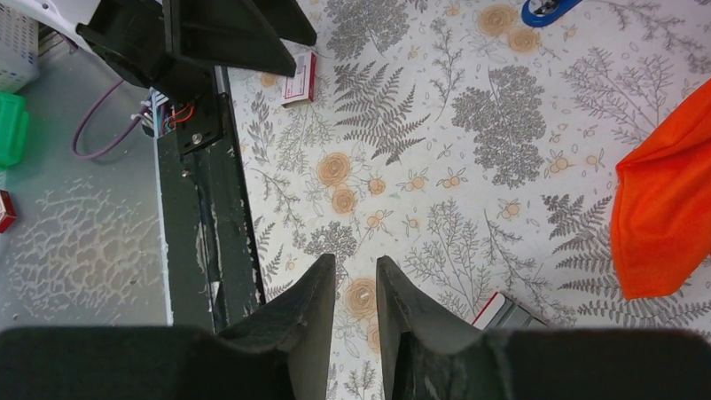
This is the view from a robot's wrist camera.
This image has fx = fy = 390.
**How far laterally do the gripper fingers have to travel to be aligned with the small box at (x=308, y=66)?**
left by 0.060 m

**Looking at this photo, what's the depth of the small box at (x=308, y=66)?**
0.471 m

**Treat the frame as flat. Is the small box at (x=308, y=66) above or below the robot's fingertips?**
above

